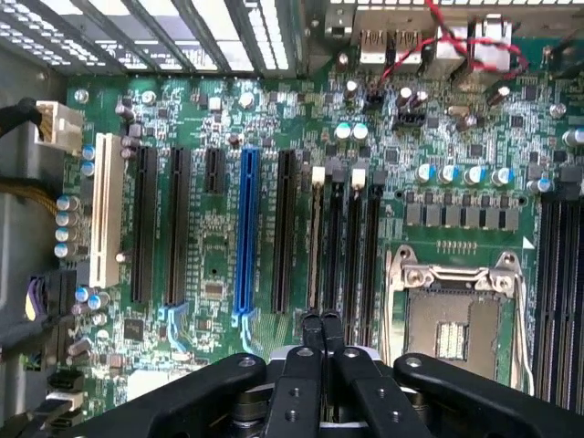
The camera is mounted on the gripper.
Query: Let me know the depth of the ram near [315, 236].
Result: approximately 179mm
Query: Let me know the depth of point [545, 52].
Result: approximately 187mm
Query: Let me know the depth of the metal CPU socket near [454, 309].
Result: approximately 195mm
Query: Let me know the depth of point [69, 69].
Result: approximately 205mm
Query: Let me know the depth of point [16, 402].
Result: approximately 203mm
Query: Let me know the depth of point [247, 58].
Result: approximately 184mm
